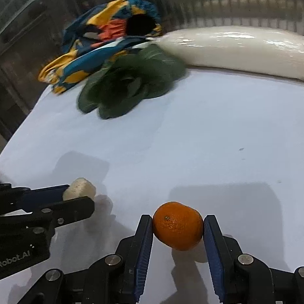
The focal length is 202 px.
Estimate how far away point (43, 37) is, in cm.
50.2
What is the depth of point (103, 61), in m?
0.36
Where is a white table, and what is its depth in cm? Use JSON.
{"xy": [270, 150], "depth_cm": 17.7}
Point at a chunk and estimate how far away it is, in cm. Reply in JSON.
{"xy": [80, 188], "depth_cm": 16.2}
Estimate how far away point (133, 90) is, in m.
0.27
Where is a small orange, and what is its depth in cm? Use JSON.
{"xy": [178, 230], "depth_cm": 11.0}
